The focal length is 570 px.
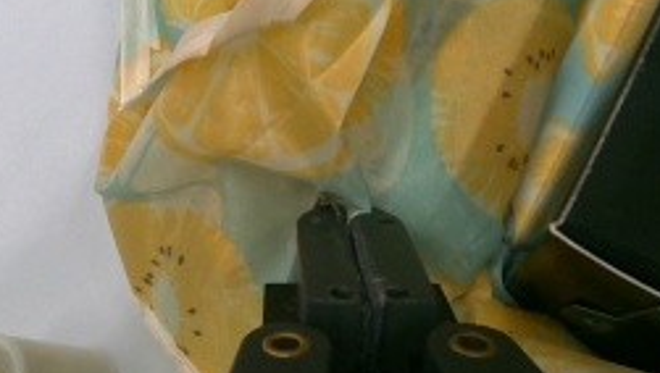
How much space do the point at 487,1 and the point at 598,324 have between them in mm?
63

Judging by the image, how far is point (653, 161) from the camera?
0.259 feet

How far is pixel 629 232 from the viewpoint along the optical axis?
3.01 inches

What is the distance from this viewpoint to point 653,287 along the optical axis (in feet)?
0.249

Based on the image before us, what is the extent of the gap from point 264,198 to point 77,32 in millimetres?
102

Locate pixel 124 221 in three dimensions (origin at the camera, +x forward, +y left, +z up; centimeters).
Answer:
(10.4, 3.9, -0.7)

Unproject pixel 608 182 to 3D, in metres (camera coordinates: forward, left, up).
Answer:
(0.079, -0.037, 0.000)

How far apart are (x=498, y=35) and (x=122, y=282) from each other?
0.336 ft

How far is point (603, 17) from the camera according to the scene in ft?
0.316

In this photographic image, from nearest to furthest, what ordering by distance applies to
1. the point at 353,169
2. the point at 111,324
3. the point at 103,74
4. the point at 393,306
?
the point at 393,306 → the point at 353,169 → the point at 111,324 → the point at 103,74

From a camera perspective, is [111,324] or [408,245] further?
[111,324]

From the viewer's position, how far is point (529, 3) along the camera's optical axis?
11.1cm

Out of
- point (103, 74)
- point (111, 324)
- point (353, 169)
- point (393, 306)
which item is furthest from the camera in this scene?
point (103, 74)

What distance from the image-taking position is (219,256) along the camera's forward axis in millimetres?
102

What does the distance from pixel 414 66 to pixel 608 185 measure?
0.146ft

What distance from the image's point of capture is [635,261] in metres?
0.076

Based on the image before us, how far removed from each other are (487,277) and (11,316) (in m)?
0.118

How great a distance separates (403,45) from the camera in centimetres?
11.1

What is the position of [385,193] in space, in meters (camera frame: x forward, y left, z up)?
(0.097, -0.009, -0.001)

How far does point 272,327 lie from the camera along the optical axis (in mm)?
74

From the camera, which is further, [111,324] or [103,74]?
[103,74]

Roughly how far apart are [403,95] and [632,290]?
5.2 centimetres
